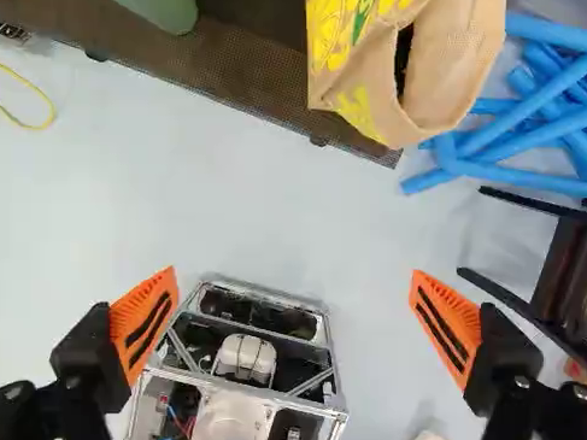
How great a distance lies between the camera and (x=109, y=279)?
126.1 cm

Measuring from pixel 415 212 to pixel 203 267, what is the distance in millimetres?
920

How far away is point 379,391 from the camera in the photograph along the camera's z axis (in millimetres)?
1379

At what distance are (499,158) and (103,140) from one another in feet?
4.84

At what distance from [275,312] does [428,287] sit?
106.6cm

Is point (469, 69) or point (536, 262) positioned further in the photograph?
point (536, 262)

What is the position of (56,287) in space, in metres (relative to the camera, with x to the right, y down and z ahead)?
(-1.050, 0.298, 1.271)

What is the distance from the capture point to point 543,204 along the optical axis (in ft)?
2.88

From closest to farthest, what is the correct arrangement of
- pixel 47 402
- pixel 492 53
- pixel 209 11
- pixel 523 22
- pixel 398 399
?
pixel 47 402 < pixel 492 53 < pixel 209 11 < pixel 523 22 < pixel 398 399

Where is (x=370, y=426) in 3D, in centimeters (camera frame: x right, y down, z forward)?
(37.8, 100.9, 142.3)

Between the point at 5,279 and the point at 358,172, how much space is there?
160.8 cm

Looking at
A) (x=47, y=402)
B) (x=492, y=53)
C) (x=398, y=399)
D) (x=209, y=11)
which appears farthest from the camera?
(x=398, y=399)

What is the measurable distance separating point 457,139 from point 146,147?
1.18m

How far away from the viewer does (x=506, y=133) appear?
1.00 metres

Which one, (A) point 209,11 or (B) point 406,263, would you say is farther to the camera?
(B) point 406,263

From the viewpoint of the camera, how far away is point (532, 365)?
113mm

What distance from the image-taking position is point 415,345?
132.4 cm

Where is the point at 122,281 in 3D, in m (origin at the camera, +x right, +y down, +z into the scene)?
(-0.748, 0.268, 1.264)

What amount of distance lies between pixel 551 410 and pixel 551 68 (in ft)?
4.11

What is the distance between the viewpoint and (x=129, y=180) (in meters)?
1.16

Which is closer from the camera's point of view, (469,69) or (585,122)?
(469,69)

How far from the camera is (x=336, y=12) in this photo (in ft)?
1.16

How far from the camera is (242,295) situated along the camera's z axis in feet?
3.78
